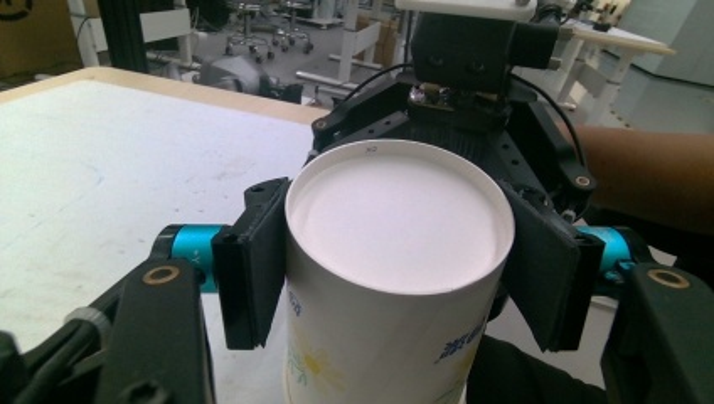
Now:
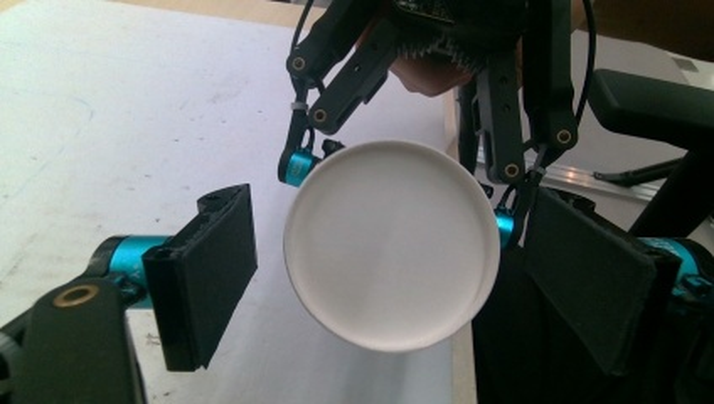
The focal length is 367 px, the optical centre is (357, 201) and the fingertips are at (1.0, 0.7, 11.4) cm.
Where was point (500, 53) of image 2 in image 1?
[497, 131]
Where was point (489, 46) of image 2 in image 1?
[485, 128]
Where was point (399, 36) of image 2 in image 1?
[408, 120]
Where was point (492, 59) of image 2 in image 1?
[492, 135]
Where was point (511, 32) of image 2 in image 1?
[500, 116]
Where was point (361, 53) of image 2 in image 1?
[374, 124]
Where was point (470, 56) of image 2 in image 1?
[469, 136]
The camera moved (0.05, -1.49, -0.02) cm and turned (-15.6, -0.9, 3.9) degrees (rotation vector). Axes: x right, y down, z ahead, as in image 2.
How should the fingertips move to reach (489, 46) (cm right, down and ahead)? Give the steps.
In image 1: (485, 128)
Lens distortion: small
With the camera's turn undone = (485, 128) rotated by (15.6, 0.9, -3.9) degrees = (496, 4)
Parallax in y = 4 - 46 = -42 px
Pixels from centre = 4 - 201 = -197 px
Depth = (focal length × move down - pixels from centre × move ahead) / parallax = (367 × (-1.49) - (-197) × (-0.02)) / (-42) = (-546.83 - 3.94) / (-42) = -550.77 / (-42) = 13.1 cm
Right of the camera = (x - centre x) × depth / focal length = (489 - 357) × 13.1 / 367 = 4.7 cm
Down from the camera = (y - centre y) × depth / focal length = (46 - 201) × 13.1 / 367 = -5.5 cm
Offset = (right, down, depth) - fingertips = (4.7, -5.5, 13.1) - (1.0, 0.7, 11.4) = (3.7, -6.2, 1.7) cm
Is that point where the fingertips would close? no
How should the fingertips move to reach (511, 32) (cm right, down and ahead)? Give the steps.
In image 1: (500, 116)
Lens distortion: small
With the camera's turn undone = (500, 116) rotated by (15.6, 0.9, -3.9) degrees = (513, -12)
Parallax in y = -12 - 32 = -44 px
Pixels from centre = -12 - 201 = -213 px
Depth = (focal length × move down - pixels from centre × move ahead) / parallax = (367 × (-1.49) - (-213) × (-0.02)) / (-44) = (-546.83 - 4.26) / (-44) = -551.09 / (-44) = 12.5 cm
Right of the camera = (x - centre x) × depth / focal length = (511 - 357) × 12.5 / 367 = 5.2 cm
Down from the camera = (y - centre y) × depth / focal length = (32 - 201) × 12.5 / 367 = -5.8 cm
Offset = (right, down, depth) - fingertips = (5.2, -5.8, 12.5) - (1.0, 0.7, 11.4) = (4.2, -6.5, 1.1) cm
Is that point where the fingertips would close? no
